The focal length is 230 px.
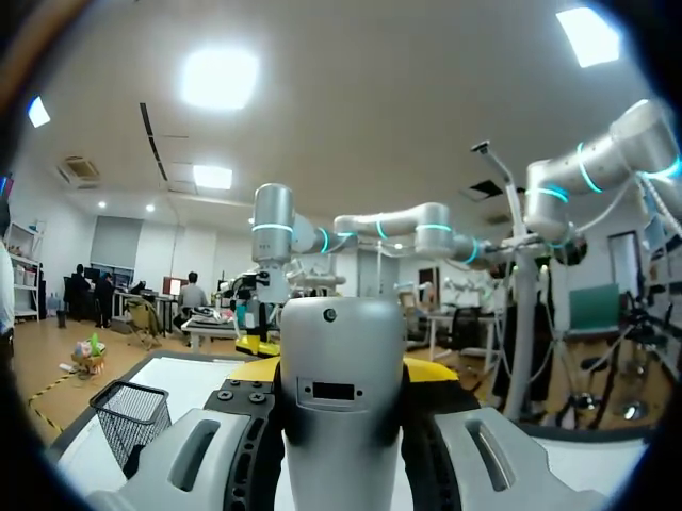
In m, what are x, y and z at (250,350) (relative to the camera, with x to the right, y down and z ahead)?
(-0.224, 0.205, 0.468)

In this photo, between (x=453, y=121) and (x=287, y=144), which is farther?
(x=287, y=144)

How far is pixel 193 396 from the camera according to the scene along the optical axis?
310 mm

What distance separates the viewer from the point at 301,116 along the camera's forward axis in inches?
71.81

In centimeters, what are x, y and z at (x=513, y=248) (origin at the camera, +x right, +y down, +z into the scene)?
(67.8, -6.1, 73.8)

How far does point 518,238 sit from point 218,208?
4.354m

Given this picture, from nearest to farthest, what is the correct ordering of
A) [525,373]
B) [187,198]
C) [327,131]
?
[525,373], [327,131], [187,198]

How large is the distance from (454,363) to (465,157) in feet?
9.240

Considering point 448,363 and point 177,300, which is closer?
point 448,363

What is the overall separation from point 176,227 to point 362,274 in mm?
4443

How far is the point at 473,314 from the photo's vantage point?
8.201ft

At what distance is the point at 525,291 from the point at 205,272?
5.116 m

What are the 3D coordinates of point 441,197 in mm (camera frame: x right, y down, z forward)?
(1537, -1070, 3322)

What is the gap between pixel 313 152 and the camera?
7.987ft

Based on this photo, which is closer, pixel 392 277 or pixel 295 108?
pixel 295 108

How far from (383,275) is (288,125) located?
4.018 meters

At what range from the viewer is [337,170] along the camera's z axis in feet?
9.241

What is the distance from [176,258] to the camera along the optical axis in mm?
3880

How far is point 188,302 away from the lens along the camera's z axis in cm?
324.8

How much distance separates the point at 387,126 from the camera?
6.307 ft

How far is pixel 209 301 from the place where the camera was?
4.023 meters

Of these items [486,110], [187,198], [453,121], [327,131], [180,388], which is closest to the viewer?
[180,388]

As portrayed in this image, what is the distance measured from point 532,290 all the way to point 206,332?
71.47 inches
